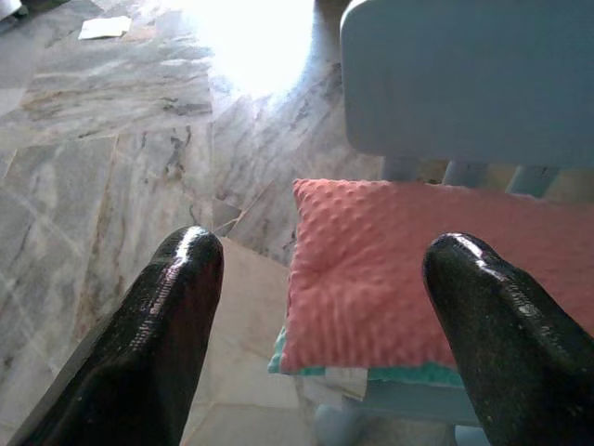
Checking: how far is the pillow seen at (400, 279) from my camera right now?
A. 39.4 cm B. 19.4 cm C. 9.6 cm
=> A
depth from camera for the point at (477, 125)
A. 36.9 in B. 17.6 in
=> B
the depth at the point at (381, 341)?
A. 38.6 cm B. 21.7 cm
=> A
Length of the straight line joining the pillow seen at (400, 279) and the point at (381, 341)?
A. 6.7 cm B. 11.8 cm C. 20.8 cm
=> A
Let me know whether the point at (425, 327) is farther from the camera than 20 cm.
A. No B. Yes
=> B
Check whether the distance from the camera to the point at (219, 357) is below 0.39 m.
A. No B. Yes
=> A
